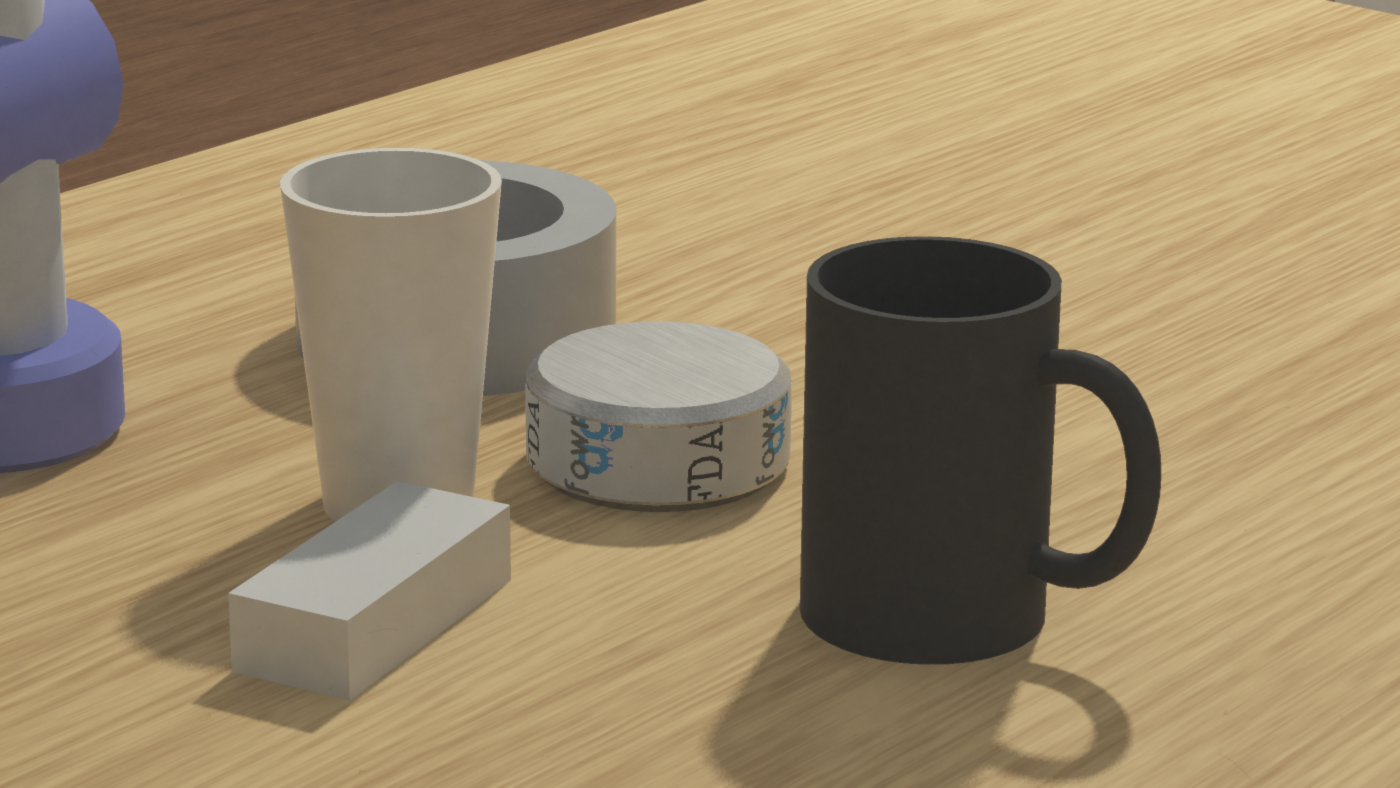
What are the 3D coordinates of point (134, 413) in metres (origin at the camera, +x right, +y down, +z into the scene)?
(-0.188, 0.006, 1.187)

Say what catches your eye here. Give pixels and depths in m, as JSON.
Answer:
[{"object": "mug", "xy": [946, 450], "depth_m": 0.990}, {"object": "can", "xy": [658, 416], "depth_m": 1.100}]

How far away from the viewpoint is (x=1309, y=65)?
5.205ft

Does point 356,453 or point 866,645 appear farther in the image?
point 356,453

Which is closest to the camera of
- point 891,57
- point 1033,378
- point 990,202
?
point 1033,378

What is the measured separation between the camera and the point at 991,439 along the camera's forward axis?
3.256ft

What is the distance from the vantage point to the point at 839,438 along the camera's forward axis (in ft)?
3.29

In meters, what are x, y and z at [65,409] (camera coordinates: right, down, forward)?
(-0.202, 0.005, 1.137)

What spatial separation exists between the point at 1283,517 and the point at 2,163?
1.357 ft

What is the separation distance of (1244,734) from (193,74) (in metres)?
2.88

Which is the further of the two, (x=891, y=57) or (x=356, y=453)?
(x=891, y=57)

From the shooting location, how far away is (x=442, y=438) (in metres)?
1.09

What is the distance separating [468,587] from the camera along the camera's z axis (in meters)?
1.04

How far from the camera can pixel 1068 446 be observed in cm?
116.8

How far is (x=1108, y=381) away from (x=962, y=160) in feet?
1.56

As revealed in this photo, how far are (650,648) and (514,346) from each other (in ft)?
0.68

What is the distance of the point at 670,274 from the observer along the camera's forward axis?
1.32 m

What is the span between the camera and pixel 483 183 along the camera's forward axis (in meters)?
1.09
